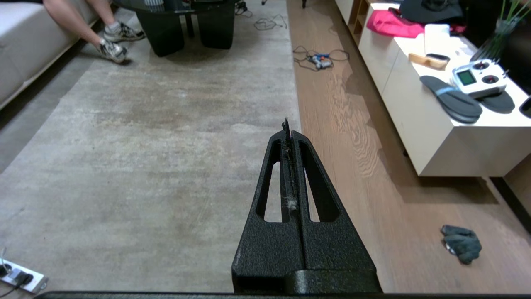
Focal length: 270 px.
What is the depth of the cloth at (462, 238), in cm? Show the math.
Real span ≈ 11.5 cm
Edge pixels: (450, 252), (470, 230)
Span in the image = √((470 − 450)² + (252 − 230)²) = 30 px
Distance = focal length × real span / span in the image = 270 × 11.5 / 30 = 103.5 cm
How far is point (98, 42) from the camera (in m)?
1.77
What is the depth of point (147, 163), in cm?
129.5
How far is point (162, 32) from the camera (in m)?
1.82
